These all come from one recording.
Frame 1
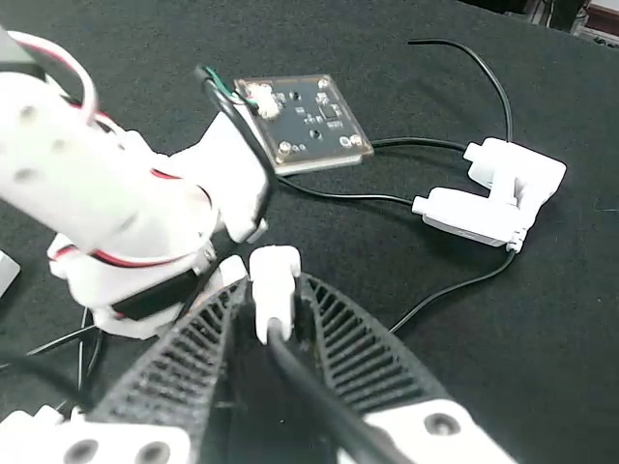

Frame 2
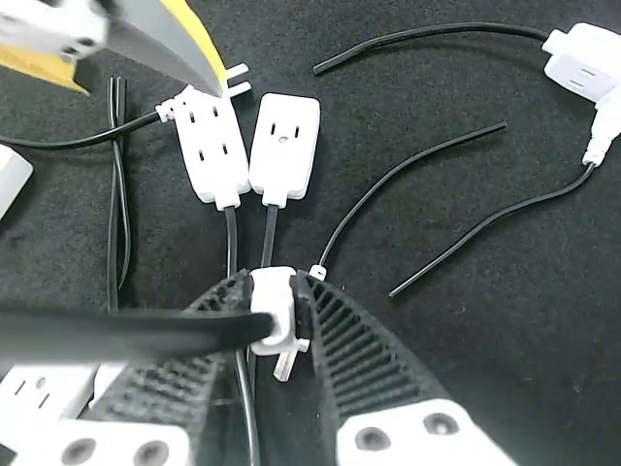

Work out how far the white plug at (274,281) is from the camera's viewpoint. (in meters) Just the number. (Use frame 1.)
0.131
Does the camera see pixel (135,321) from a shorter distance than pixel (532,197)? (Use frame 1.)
yes
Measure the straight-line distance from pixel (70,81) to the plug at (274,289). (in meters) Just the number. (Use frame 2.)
0.128
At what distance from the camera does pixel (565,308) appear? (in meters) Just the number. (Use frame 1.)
0.244
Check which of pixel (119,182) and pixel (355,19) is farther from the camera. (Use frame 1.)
pixel (355,19)
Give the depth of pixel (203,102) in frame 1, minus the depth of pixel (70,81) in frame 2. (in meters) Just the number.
0.136
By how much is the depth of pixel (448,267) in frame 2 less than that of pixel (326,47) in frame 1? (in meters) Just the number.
0.139
